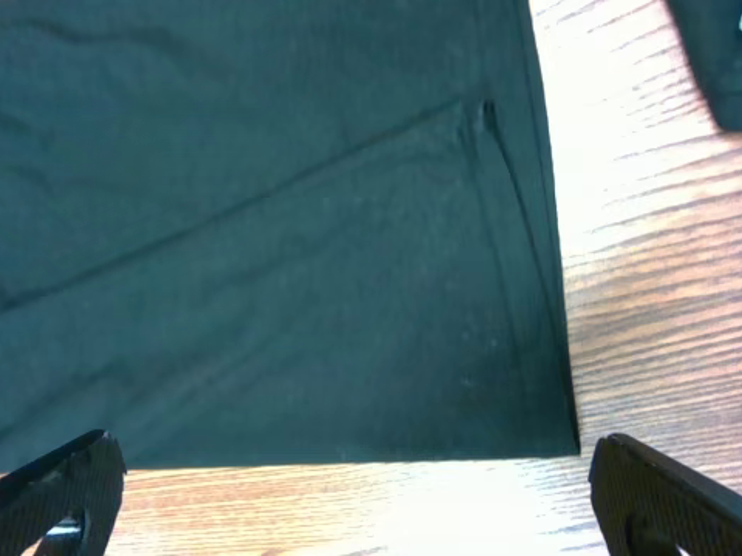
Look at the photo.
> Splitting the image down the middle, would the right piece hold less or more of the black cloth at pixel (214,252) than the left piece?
Less
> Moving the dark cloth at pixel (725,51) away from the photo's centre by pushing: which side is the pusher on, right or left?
Left
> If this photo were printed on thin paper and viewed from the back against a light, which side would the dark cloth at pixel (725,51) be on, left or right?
Left
